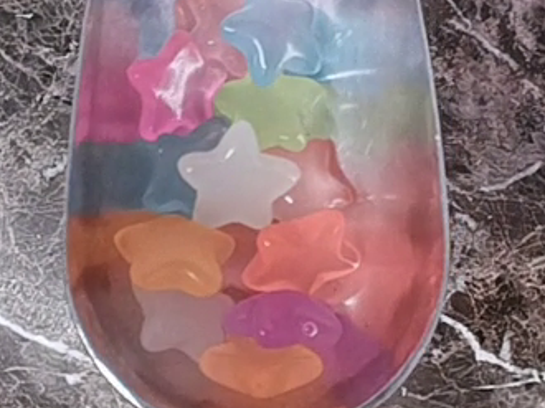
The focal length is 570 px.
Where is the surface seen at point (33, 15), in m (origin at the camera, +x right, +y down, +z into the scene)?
(-0.115, -0.090, 0.245)

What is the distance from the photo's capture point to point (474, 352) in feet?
0.994

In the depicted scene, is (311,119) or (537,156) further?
(537,156)

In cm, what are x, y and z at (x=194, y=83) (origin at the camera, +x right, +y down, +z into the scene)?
(-1.5, -2.2, 10.2)

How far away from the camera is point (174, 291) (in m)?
0.096

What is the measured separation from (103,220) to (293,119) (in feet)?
0.130

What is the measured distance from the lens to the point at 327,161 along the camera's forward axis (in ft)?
0.342

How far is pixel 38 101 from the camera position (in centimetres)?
25.1

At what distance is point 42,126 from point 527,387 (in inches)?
12.28

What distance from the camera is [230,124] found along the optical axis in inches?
4.03

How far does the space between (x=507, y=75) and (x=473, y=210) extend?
0.076m

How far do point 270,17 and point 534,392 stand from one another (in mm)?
306

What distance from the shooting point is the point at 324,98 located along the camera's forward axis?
10.6cm

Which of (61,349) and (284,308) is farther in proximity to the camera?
(61,349)

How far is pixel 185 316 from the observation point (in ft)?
0.313

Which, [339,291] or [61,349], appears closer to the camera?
[339,291]

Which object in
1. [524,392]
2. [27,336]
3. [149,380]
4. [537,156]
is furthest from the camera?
[524,392]

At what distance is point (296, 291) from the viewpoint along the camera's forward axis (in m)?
0.099

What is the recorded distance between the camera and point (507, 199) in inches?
11.52

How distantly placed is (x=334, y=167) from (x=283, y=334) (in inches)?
1.25

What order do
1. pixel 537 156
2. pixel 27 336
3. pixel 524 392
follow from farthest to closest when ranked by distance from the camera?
1. pixel 524 392
2. pixel 537 156
3. pixel 27 336

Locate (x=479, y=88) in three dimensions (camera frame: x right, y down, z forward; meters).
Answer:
(0.110, -0.060, 0.282)
